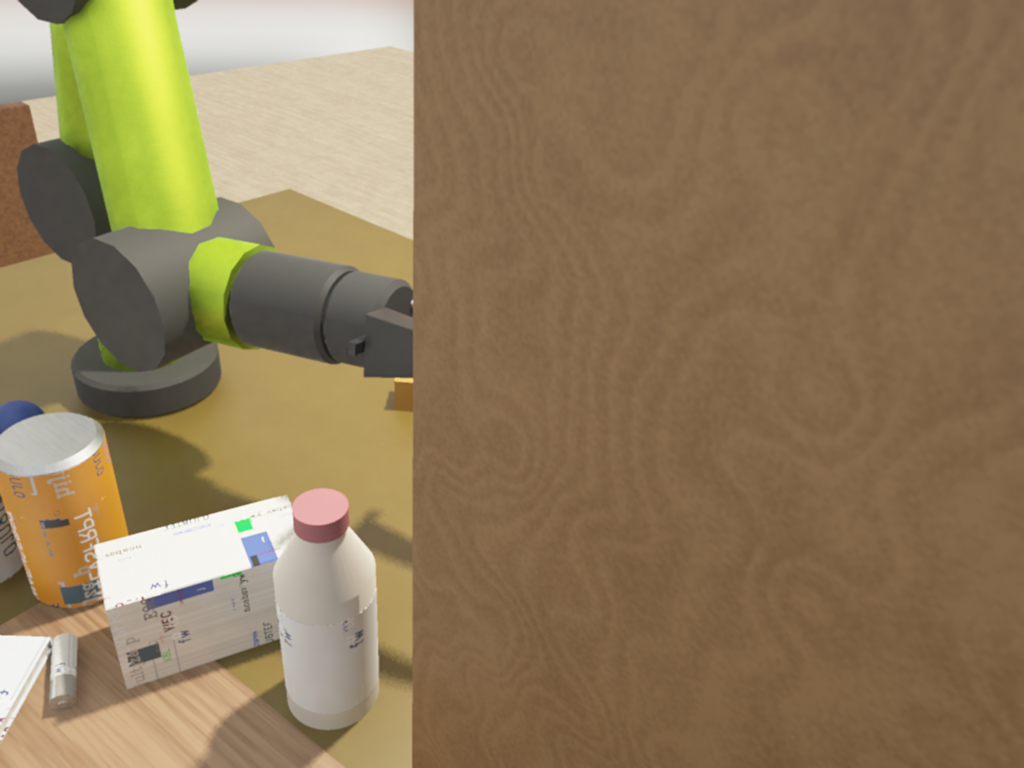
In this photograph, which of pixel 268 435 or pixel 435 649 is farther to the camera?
pixel 268 435

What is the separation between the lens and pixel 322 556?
1.510 feet

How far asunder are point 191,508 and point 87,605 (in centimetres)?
11.5

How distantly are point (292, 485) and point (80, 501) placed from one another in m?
0.191

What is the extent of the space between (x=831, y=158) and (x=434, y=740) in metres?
0.359

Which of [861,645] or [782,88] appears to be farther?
[861,645]

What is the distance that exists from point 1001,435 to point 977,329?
0.074ft

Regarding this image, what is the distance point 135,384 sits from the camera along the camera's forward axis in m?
0.758

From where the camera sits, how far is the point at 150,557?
530 mm

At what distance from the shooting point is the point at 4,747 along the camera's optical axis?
0.494 m

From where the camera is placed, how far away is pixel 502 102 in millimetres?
249

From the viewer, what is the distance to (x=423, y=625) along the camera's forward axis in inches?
15.82

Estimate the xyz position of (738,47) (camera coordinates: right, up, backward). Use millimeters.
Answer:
(50, 74, -189)

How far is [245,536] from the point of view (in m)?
0.551

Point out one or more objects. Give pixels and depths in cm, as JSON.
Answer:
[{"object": "can", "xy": [60, 504], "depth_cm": 53.4}, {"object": "box", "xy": [194, 589], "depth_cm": 51.7}]

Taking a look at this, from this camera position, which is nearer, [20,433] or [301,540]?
[301,540]

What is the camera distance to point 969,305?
17.0 cm

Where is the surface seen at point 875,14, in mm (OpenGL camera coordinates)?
(70, 71, -165)
